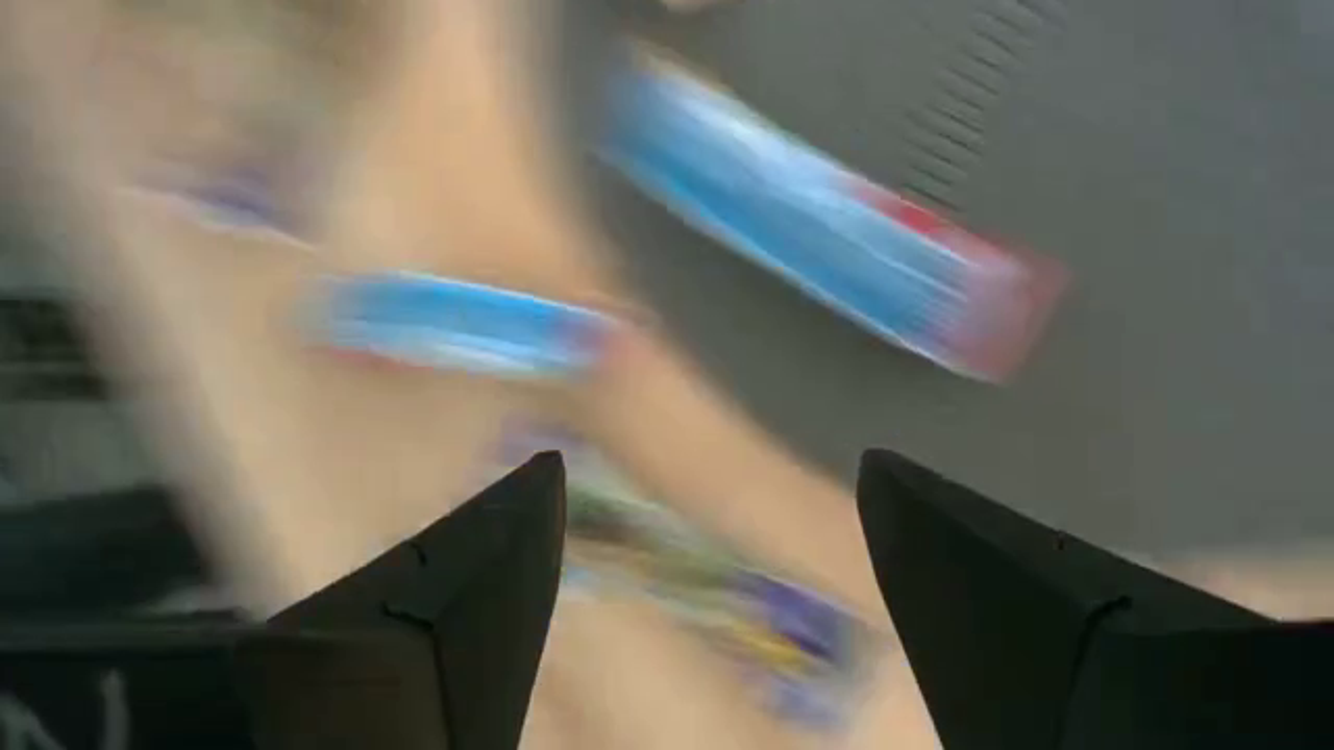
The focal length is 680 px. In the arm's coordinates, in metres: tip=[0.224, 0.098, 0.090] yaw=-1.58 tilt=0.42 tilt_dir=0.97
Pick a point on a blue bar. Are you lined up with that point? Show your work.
Blue bar: at (836, 209)
Spot straight below the gripper: (816, 393)
Offset right in the picture ≈ 0.004 m
Offset up in the picture ≈ 0.054 m
Picture right, in the arm's axes = (cos(yaw), sin(yaw)) = (cos(-1.58), sin(-1.58)) = (-0.009, -1.000)
Picture up, in the arm's axes = (-sin(yaw), cos(yaw)) = (1.000, -0.009)
Move = offset right * picture right + offset up * picture up = 0.004 * (-0.009, -1.000) + 0.054 * (1.000, -0.009) = (0.054, -0.004) m
Goal = tip + move = (0.224, 0.098) + (0.054, -0.004) = (0.278, 0.094) m
Length of the move = sqrt(0.054^2 + (-0.004)^2) = 0.054 m
Lined up (within 0.02 m)? 0.054 >= 0.02, so no
